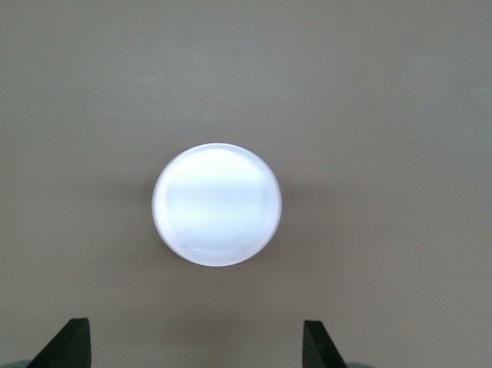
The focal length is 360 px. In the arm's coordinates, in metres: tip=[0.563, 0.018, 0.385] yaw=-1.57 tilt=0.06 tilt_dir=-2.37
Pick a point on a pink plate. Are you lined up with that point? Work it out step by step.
Pink plate: pixel (217, 206)
Spot straight below the gripper: (203, 197)
Error right in the picture ≈ 0.021 m
Error up in the picture ≈ -0.014 m
Picture right, in the arm's axes = (cos(yaw), sin(yaw)) = (cos(-1.57), sin(-1.57)) = (0.001, -1.000)
Picture up, in the arm's axes = (-sin(yaw), cos(yaw)) = (1.000, 0.001)
Move = error right * picture right + error up * picture up = 0.021 * (0.001, -1.000) + (-0.014) * (1.000, 0.001) = (-0.014, -0.021) m
Goal = tip + move = (0.563, 0.018) + (-0.014, -0.021) = (0.549, -0.003) m
Distance to move = sqrt((-0.014)^2 + (-0.021)^2) = 0.025 m
Lined up (within 0.02 m)? 0.025 >= 0.02, so no
